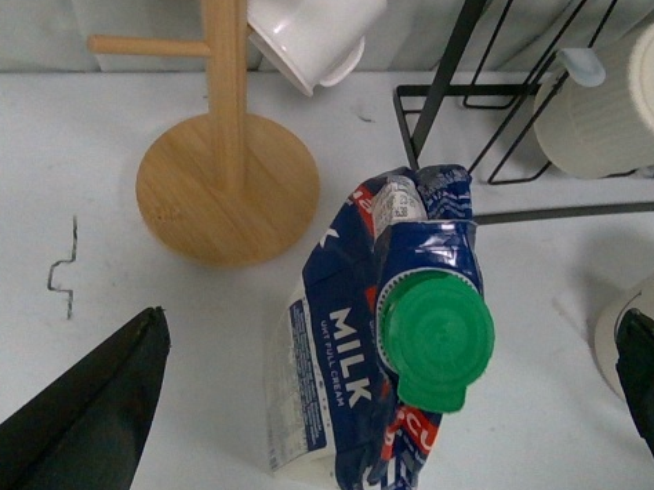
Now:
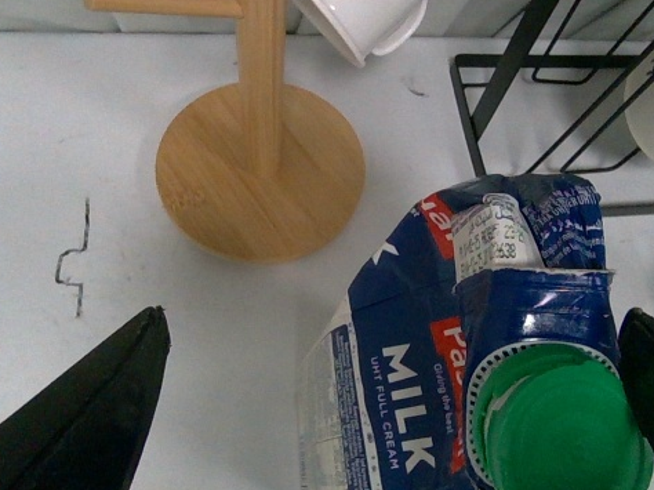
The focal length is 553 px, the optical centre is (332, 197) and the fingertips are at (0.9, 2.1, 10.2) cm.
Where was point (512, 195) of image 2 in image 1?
[409, 177]
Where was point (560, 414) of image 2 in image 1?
[430, 309]
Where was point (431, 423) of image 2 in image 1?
[368, 367]
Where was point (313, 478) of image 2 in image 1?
[278, 436]
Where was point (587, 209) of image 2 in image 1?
[459, 184]
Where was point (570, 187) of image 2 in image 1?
[449, 171]
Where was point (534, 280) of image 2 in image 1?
[418, 229]
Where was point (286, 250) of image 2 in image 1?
[252, 255]
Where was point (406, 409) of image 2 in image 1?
[348, 358]
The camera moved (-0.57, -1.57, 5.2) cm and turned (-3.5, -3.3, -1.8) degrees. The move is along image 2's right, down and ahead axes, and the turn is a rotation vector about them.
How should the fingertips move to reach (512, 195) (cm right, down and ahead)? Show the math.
In image 1: (409, 177)
Lens distortion: small
Corrected for the turn = (409, 177) rotated by (3.5, 3.3, 1.8) degrees = (443, 146)
Parallax in x = 443 - 512 = -69 px
Pixels from centre = 443 - 332 = 111 px
Depth = (focal length * move right - pixels from centre * move ahead) / parallax = (553 * (-0.57) - 111 * 5.2) / (-69) = (-315.21 - 577.2) / (-69) = -892.41 / (-69) = 12.9 cm
Right of the camera = (x - centre x) * depth / focal length = (512 - 332) * 12.9 / 553 = 4.2 cm
Down from the camera = (y - centre y) * depth / focal length = (195 - 197) * 12.9 / 553 = 0.0 cm
From the fingertips = (right, down, depth) - fingertips = (4.2, 0.0, 12.9) - (0.9, 2.1, 10.2) = (3.3, -2.1, 2.7) cm
Between the fingers? no
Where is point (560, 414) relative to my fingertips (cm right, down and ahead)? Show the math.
In image 1: (430, 309)
Lens distortion: small
Corrected for the turn = (430, 309) rotated by (3.5, 3.3, 1.8) degrees = (459, 279)
Parallax in y = 279 - 414 = -135 px
Pixels from centre = 279 - 197 = 82 px
Depth = (focal length * move down - pixels from centre * move ahead) / parallax = (553 * (-1.57) - 82 * 5.2) / (-135) = (-868.21 - 426.4) / (-135) = -1294.61 / (-135) = 9.6 cm
Right of the camera = (x - centre x) * depth / focal length = (560 - 332) * 9.6 / 553 = 4.0 cm
Down from the camera = (y - centre y) * depth / focal length = (414 - 197) * 9.6 / 553 = 3.8 cm
From the fingertips = (right, down, depth) - fingertips = (4.0, 3.8, 9.6) - (0.9, 2.1, 10.2) = (3.1, 1.7, -0.6) cm
Between the fingers? maybe
